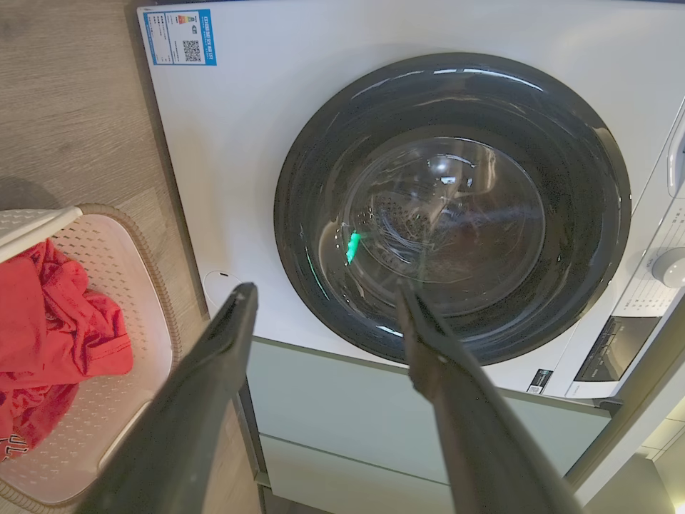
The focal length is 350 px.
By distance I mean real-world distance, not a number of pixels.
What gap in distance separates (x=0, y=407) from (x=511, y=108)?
2.125 ft

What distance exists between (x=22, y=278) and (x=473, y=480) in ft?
1.52

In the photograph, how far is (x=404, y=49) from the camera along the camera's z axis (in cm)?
41.0

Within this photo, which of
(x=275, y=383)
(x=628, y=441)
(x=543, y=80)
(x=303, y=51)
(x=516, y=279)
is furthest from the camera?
(x=275, y=383)

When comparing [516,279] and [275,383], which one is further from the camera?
[275,383]

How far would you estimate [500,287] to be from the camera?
556mm

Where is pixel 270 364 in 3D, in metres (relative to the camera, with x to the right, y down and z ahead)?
(-0.173, 0.259, 0.846)

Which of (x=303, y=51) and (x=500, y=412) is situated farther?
(x=303, y=51)

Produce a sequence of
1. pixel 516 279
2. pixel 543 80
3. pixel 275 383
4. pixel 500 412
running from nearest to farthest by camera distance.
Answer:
pixel 500 412 < pixel 543 80 < pixel 516 279 < pixel 275 383

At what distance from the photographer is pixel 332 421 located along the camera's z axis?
2.998 feet

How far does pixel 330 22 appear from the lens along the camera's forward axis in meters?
0.42

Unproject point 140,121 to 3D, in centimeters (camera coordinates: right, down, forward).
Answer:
(-32.9, -22.0, 55.0)

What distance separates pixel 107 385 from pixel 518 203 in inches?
24.22

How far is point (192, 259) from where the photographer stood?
732 mm

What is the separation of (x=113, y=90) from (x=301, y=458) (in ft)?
3.52

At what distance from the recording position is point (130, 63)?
51.5cm

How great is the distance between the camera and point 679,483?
4.315ft

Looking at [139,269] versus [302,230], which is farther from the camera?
[302,230]

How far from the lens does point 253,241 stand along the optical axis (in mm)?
630

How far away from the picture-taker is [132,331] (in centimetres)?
47.5

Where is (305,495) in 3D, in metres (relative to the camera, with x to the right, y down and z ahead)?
(-0.130, 0.838, 1.234)

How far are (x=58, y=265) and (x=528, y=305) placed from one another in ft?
2.08

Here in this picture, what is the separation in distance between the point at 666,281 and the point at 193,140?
2.379 ft
